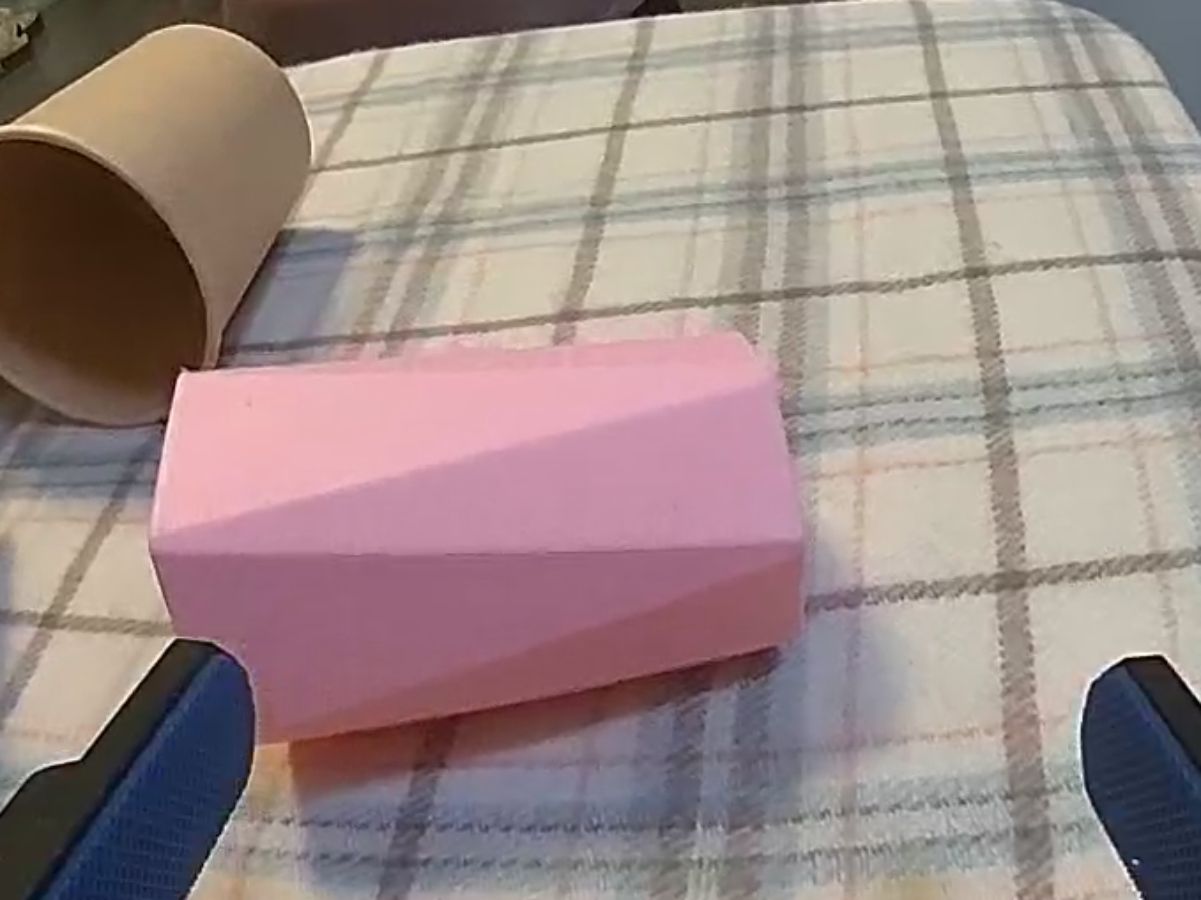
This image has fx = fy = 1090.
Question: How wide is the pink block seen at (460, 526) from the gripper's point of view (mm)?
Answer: 56mm

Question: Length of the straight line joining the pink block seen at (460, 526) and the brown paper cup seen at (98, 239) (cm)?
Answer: 21.6cm

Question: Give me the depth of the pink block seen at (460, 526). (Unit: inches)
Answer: 5.9in

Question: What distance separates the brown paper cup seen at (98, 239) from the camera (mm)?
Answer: 299mm

